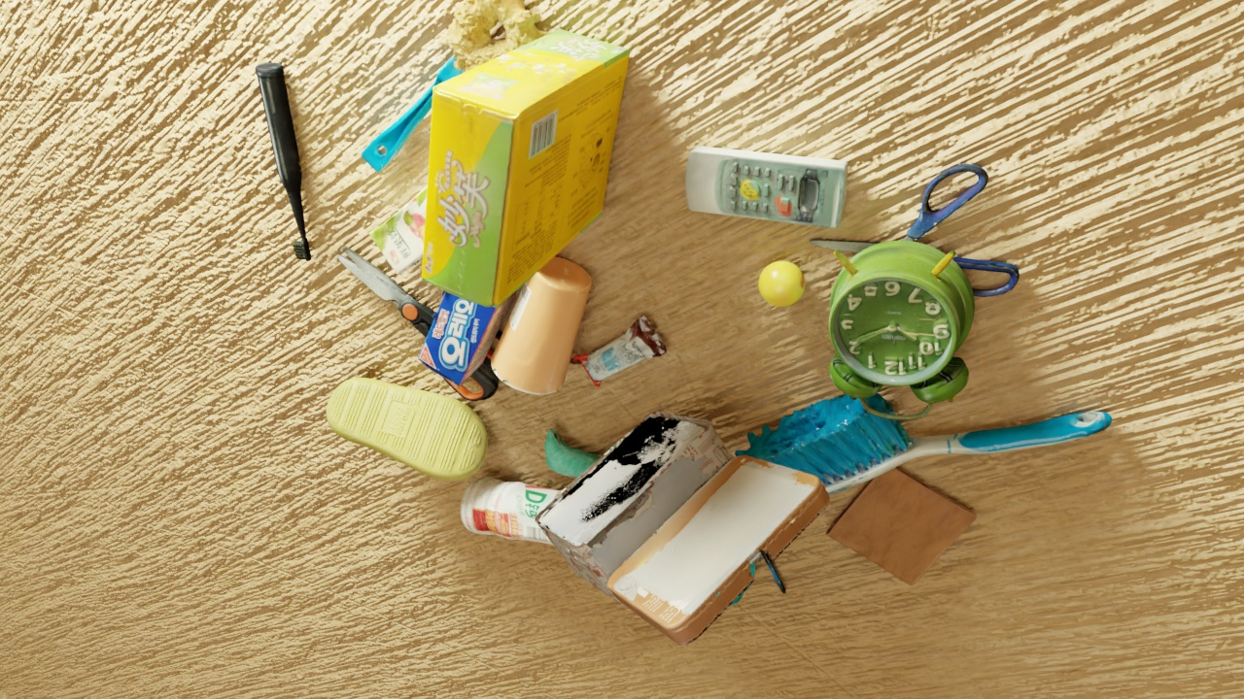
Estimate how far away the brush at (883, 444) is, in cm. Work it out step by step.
Opposite edges: (739, 454), (1110, 416)
Physical size across the line of sight ~ 34.0 cm
Size in pixels = sqrt((1110 - 739)**2 + (454 - 416)**2) = 373 px
Focal length ~ 890 px
Depth = focal length * physical size / size in pixels = 890 * 34.0 / 373 = 81.1 cm
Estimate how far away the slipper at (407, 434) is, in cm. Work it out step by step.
Opposite edges: (331, 392), (485, 454)
Physical size across the line of sight ~ 19.2 cm
Size in pixels = sqrt((485 - 331)**2 + (454 - 392)**2) = 166 px
Depth = focal length * physical size / size in pixels = 890 * 19.2 / 166 = 102.9 cm
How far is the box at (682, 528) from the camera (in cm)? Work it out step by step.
Opposite edges: (648, 623), (800, 471)
Physical size across the line of sight ~ 19.5 cm
Size in pixels = sqrt((800 - 648)**2 + (623 - 471)**2) = 215 px
Depth = focal length * physical size / size in pixels = 890 * 19.5 / 215 = 80.7 cm
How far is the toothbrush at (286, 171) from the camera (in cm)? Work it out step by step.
Opposite edges: (268, 63), (307, 259)
Physical size across the line of sight ~ 20.8 cm
Size in pixels = sqrt((307 - 268)**2 + (259 - 63)**2) = 200 px
Depth = focal length * physical size / size in pixels = 890 * 20.8 / 200 = 92.6 cm
